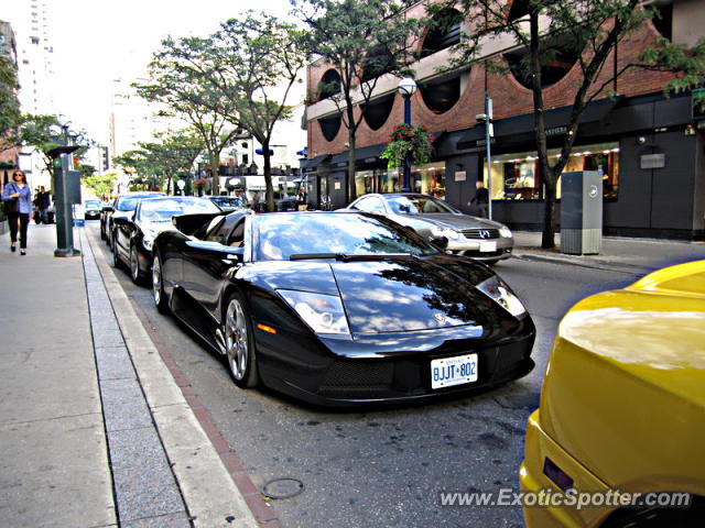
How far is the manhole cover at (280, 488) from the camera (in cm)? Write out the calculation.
Edge pixels: (261, 491), (304, 485)
True size ≈ 21.4 cm
Apparent size = √((304 − 261)² + (491 − 485)²) = 43 px
Focal length ≈ 570 px
Distance = focal length × true size / apparent size = 570 × 21.4 / 43 = 283.7 cm
